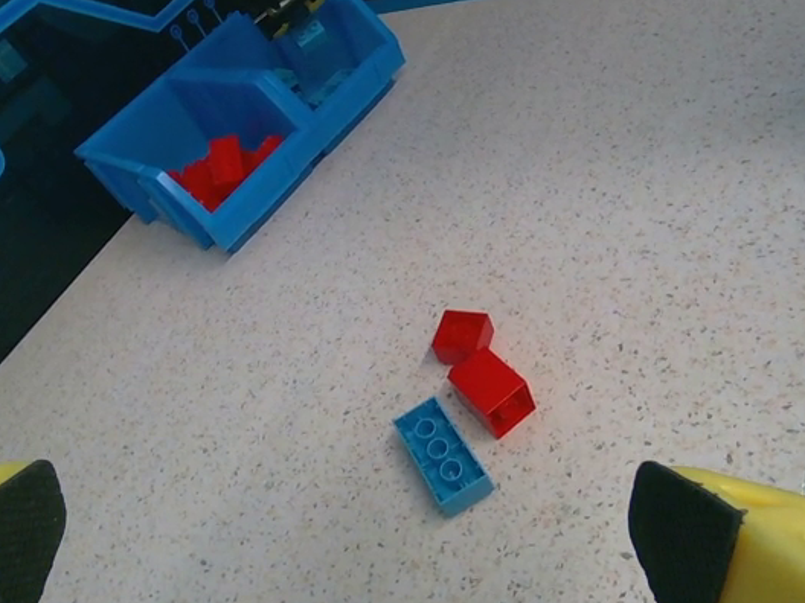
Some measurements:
Input: If I rotate the picture 270 degrees clockwise, is the gripper above or below the red lego at (487, 384)?
Output: below
Input: Seen from the wrist camera, if the arm fetches the blue brick at (456, 480) and brings it back to the gripper's starting point, is the trip out a move to the left?
Output: no
